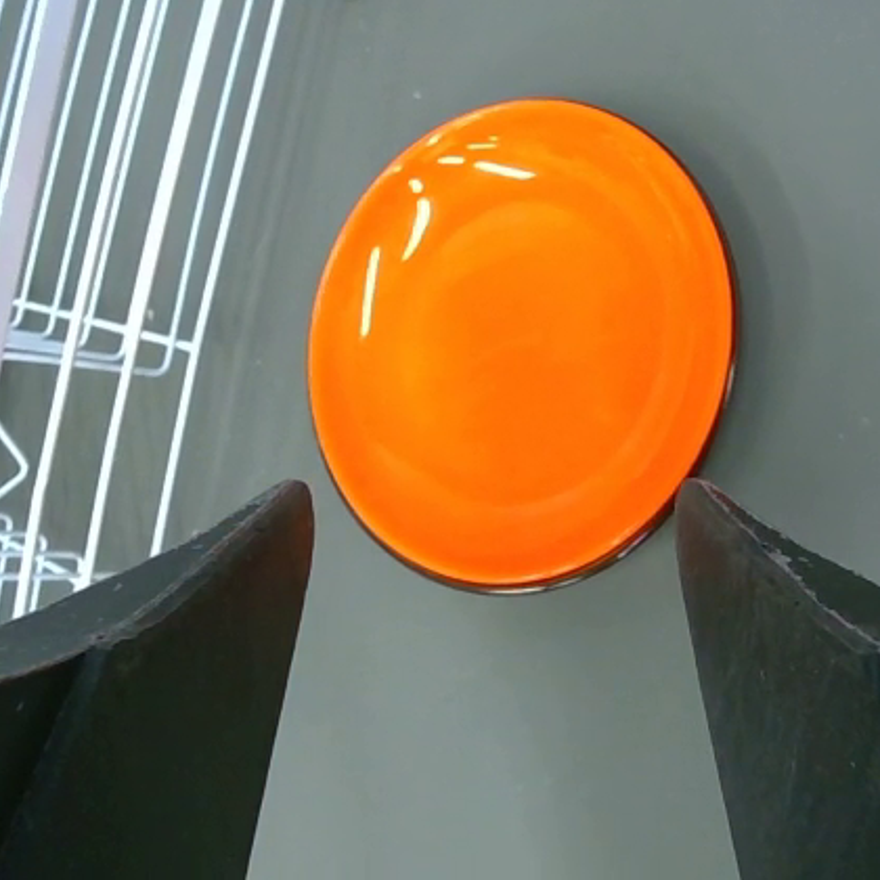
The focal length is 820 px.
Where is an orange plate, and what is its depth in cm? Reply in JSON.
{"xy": [524, 334], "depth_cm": 26.3}
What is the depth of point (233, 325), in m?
0.350
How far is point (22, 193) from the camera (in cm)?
24.4
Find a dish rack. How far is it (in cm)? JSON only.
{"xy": [63, 214], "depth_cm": 42.0}
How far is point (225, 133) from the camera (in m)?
0.365
